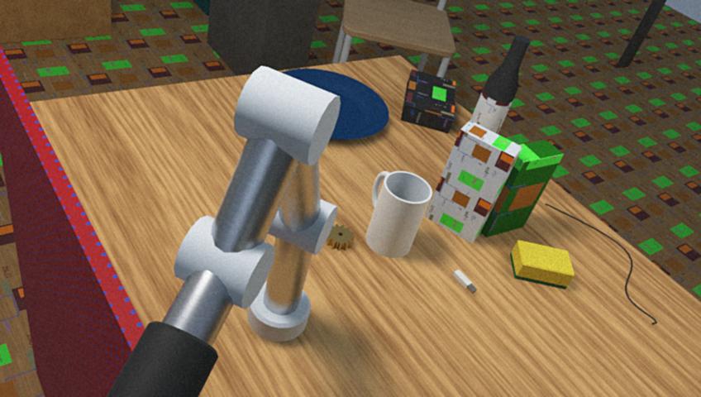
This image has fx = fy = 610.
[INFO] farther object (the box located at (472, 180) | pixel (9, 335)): pixel (9, 335)
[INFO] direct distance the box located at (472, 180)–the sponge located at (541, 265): 16.8 cm
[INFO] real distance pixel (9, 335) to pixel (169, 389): 130.6 cm
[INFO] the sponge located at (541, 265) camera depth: 94.2 cm
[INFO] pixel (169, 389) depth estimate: 44.9 cm
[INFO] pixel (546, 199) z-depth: 114.3 cm
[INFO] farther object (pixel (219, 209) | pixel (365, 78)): pixel (365, 78)
